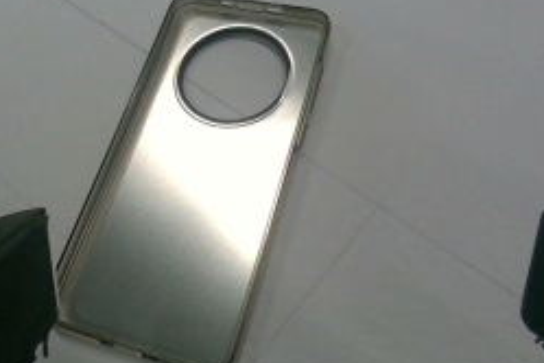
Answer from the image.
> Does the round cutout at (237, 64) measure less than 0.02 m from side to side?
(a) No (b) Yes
a
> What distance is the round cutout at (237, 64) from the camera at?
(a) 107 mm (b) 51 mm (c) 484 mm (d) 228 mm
d
